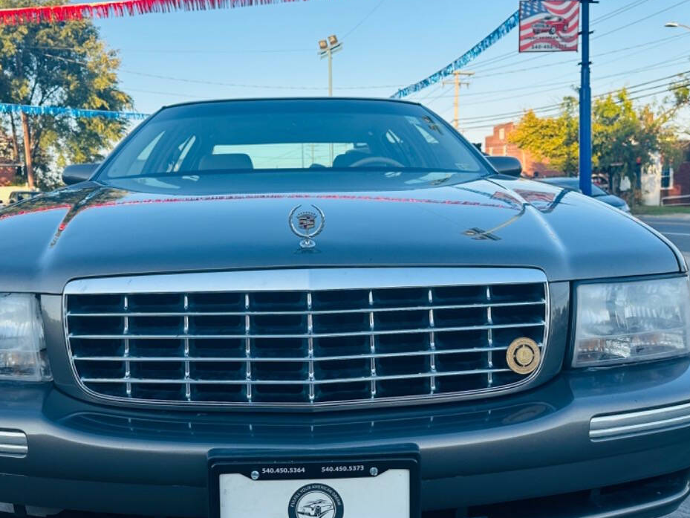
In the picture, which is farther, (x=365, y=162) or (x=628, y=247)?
(x=365, y=162)

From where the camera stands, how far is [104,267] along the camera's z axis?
156 centimetres

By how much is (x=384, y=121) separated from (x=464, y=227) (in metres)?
1.47

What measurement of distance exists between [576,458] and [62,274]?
46.3 inches

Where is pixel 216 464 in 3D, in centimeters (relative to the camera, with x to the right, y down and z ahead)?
(-25, 40, 140)

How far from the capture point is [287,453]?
1410mm

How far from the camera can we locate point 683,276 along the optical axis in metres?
1.82

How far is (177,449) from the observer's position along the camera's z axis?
1425 millimetres

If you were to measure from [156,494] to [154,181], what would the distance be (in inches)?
51.6

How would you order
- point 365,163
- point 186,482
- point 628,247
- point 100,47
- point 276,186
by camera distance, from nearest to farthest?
point 186,482 → point 628,247 → point 276,186 → point 365,163 → point 100,47

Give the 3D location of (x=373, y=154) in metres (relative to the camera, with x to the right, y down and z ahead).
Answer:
(0.12, -0.42, 2.94)

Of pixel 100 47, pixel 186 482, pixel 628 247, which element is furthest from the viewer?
pixel 100 47

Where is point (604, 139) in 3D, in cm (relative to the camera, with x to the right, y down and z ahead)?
(1324, -611, 3777)

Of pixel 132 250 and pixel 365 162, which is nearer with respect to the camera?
pixel 132 250

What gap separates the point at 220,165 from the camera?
108 inches

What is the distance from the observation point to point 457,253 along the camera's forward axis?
163cm

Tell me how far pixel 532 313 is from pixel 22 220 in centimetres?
134

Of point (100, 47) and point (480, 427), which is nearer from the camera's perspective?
point (480, 427)

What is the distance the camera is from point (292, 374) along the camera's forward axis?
1553 millimetres

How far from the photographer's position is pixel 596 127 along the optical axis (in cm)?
3812

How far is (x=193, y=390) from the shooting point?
1561mm

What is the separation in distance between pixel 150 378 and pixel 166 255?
0.89 ft

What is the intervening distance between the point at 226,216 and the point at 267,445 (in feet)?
2.01
